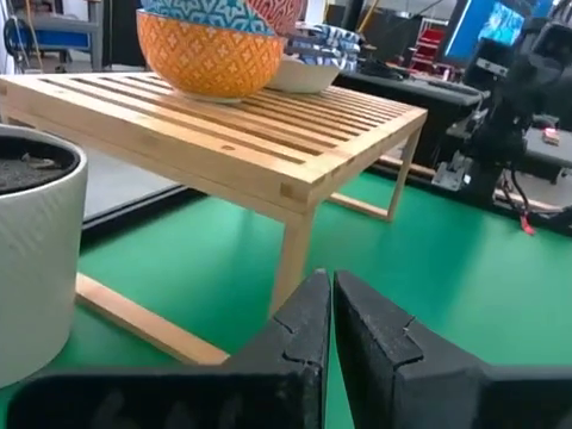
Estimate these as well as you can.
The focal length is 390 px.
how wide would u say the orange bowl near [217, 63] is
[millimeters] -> 54 mm
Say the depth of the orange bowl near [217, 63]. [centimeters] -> 27.6 cm
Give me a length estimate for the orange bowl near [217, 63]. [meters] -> 0.102 m
